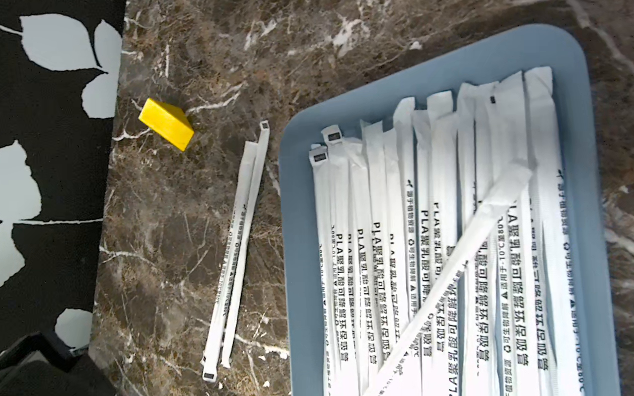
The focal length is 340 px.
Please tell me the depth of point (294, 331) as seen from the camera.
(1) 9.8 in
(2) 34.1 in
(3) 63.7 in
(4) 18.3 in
(1) 9.8 in
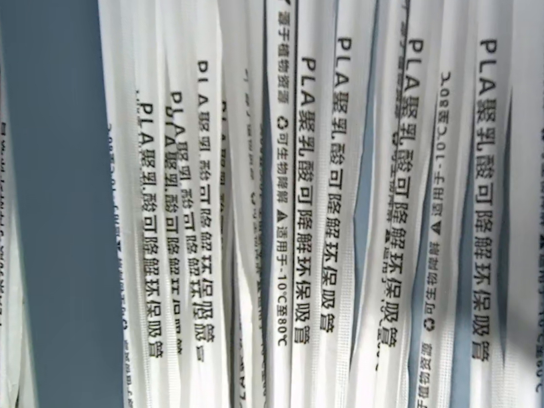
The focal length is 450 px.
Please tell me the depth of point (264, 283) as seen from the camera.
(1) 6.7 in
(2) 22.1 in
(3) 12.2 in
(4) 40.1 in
(1) 6.7 in
